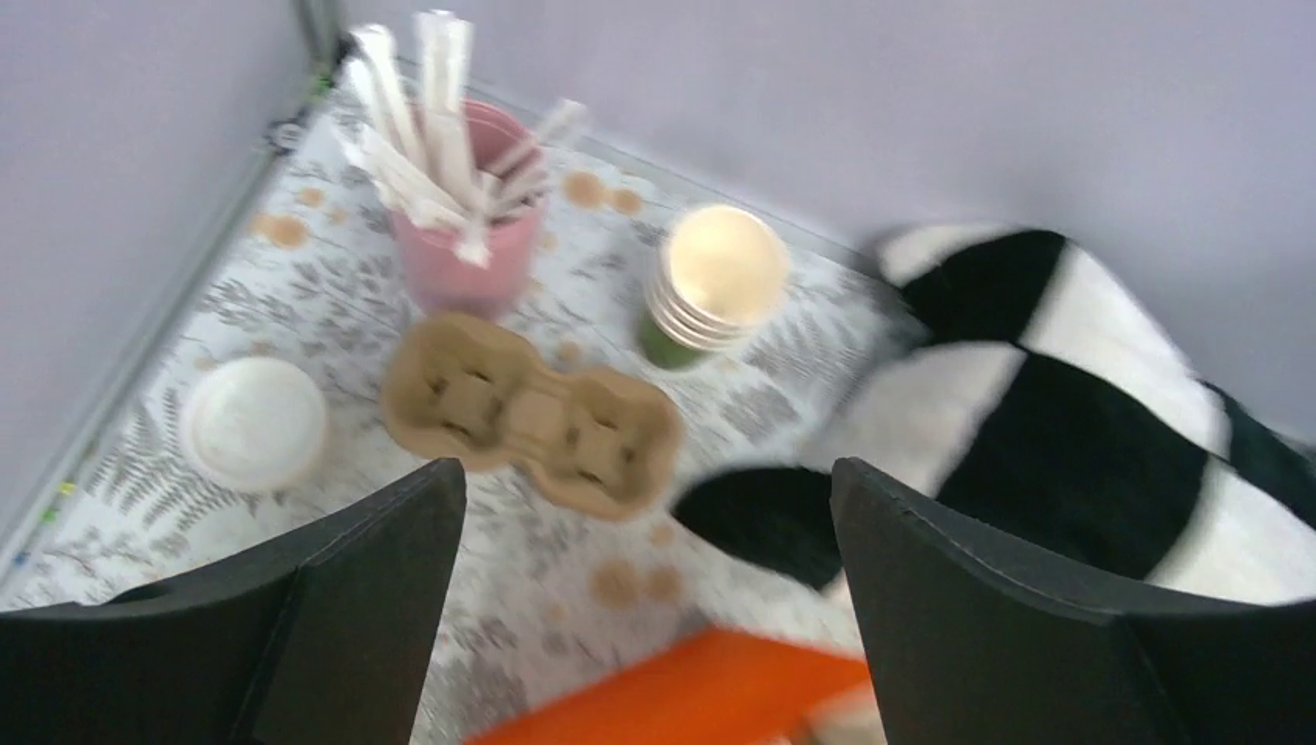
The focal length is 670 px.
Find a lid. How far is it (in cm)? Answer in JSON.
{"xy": [253, 427], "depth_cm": 46.0}
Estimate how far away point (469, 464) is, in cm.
46.5
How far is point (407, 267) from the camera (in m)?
0.496
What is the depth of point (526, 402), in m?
0.488
